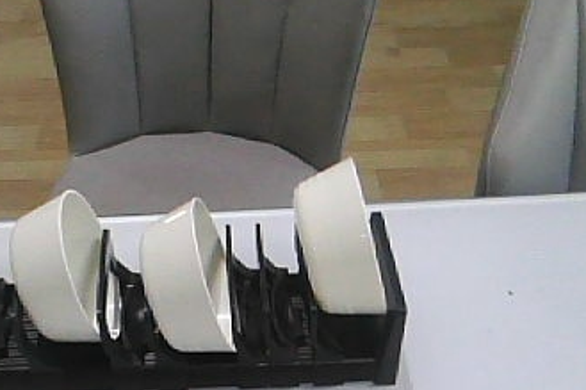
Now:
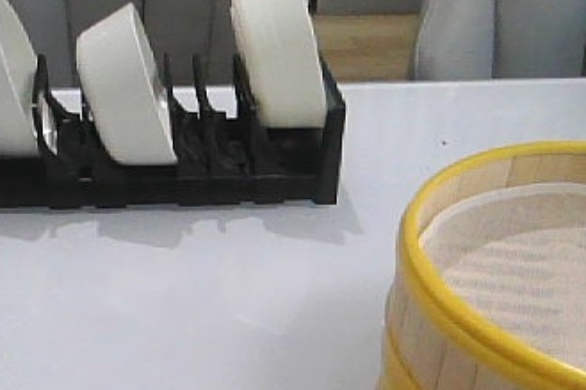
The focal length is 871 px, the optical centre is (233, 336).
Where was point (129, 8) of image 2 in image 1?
[190, 204]
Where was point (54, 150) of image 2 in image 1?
[116, 332]
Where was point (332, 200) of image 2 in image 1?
[391, 380]
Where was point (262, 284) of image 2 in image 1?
out of view
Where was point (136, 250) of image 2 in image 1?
out of view
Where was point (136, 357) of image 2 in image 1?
out of view
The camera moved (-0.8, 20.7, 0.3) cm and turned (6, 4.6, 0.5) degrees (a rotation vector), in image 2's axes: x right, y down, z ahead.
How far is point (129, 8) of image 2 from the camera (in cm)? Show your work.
Same point in image 1: (190, 204)
Lens distortion: small
Without the rotation = (190, 204) rotated by (-6, -4.6, -0.5) degrees = (119, 296)
Disparity in y = 296 − 8 = 288 px
Pixels from centre = 296 − 336 = -40 px
Depth = (focal length × move down − pixels from centre × move ahead) ÷ disparity = (871 × 20.7 − (-40) × 0.3) ÷ 288 = (18029.7 − (-12)) ÷ 288 = 18041.7 ÷ 288 = 62.6 cm
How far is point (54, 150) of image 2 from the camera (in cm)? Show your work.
Same point in image 1: (116, 332)
Lens distortion: small
Without the rotation = (116, 332) rotated by (-6, -4.6, -0.5) degrees = (43, 426)
Disparity in y = 426 − 150 = 276 px
Pixels from centre = 426 − 336 = 90 px
Depth = (focal length × move down − pixels from centre × move ahead) ÷ disparity = (871 × 20.7 − 90 × 0.3) ÷ 276 = (18029.7 − 27) ÷ 276 = 18002.7 ÷ 276 = 65.2 cm
